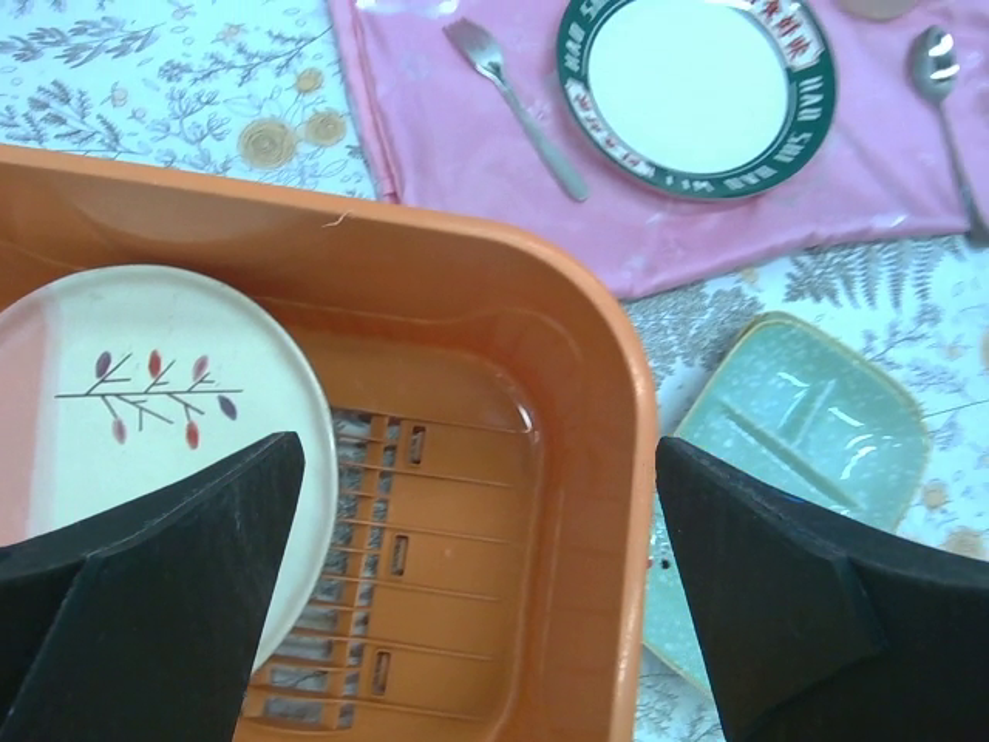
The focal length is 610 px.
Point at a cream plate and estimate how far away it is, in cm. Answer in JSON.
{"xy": [705, 96], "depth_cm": 42.8}
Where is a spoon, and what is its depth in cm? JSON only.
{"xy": [935, 68], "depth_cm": 43.6}
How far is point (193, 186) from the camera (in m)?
0.22
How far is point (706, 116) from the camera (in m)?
0.42
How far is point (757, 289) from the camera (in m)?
0.41
